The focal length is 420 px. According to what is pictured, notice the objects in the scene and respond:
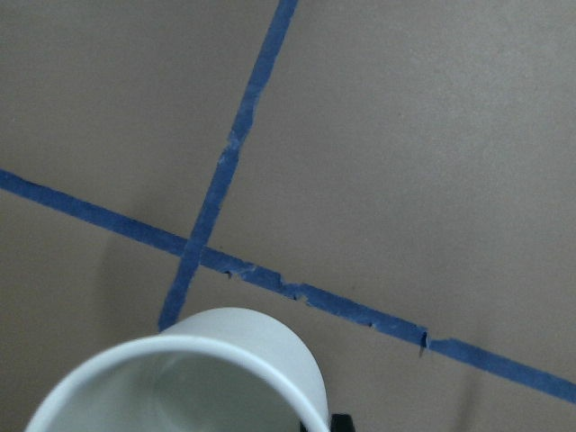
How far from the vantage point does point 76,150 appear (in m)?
0.219

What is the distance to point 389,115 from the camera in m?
0.220

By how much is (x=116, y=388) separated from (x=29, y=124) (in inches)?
5.80

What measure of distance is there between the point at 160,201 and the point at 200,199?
0.067 feet

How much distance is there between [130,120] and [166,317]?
0.105m

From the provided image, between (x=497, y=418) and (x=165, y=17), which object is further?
(x=165, y=17)

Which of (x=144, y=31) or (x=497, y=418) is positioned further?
(x=144, y=31)

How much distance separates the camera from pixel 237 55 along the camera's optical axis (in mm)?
225

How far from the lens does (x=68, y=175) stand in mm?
217

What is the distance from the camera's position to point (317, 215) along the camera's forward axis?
21.4 centimetres

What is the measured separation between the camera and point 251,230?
0.213 meters

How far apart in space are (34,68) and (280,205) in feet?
0.501

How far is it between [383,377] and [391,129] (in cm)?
12.6

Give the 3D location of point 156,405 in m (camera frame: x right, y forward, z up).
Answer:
(-0.061, 0.190, -0.087)

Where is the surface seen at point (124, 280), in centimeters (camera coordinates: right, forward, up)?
(-8.3, 21.0, -3.3)

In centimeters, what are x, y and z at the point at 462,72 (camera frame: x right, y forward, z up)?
(9.3, 22.2, 7.6)

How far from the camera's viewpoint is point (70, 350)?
0.677 ft

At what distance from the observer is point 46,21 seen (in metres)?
0.228

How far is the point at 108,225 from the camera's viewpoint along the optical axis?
214mm

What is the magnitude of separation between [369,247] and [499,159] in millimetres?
83
